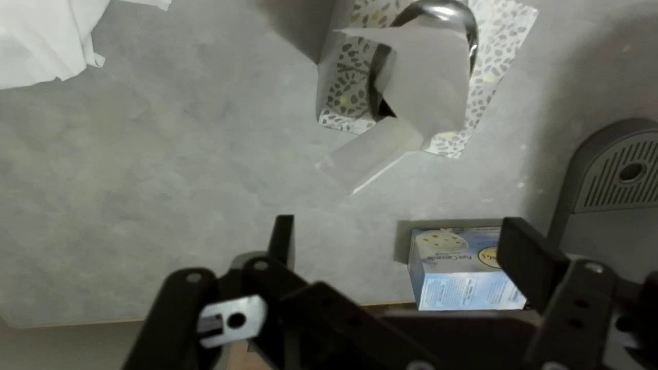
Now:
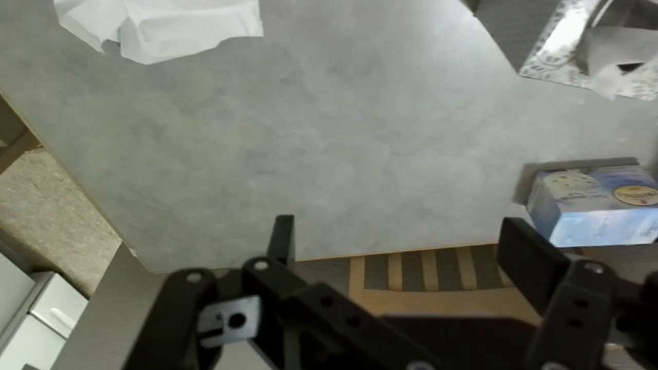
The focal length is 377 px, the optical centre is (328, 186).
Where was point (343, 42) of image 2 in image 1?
[193, 85]
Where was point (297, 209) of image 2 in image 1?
[171, 259]
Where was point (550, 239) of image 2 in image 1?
[420, 302]
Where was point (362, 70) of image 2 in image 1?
[217, 114]
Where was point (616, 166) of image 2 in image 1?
[488, 227]
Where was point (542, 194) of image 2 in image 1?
[415, 253]
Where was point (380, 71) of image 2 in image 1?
[236, 117]
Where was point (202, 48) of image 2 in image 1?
[39, 80]
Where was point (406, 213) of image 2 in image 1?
hidden
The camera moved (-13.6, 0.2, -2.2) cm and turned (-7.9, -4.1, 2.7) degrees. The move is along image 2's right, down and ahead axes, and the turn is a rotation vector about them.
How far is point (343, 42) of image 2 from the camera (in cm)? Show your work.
In image 1: (193, 85)
Lens distortion: small
Corrected for the turn = (193, 85) rotated by (7.9, 4.1, -2.7) degrees = (211, 36)
Parallax in x = 211 - 343 = -132 px
Pixels from centre = 211 - 328 = -117 px
Depth = (focal length · move right - pixels from centre · move ahead) / parallax = (377 · (-13.6) - (-117) · (-2.2)) / (-132) = (-5127.2 - 257.4) / (-132) = -5384.6 / (-132) = 40.8 cm
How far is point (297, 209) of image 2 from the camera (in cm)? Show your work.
In image 1: (171, 259)
Lens distortion: small
Corrected for the turn = (171, 259) rotated by (7.9, 4.1, -2.7) degrees = (206, 211)
Parallax in x = 206 - 297 = -91 px
Pixels from centre = 206 - 328 = -122 px
Depth = (focal length · move right - pixels from centre · move ahead) / parallax = (377 · (-13.6) - (-122) · (-2.2)) / (-91) = (-5127.2 - 268.4) / (-91) = -5395.6 / (-91) = 59.3 cm
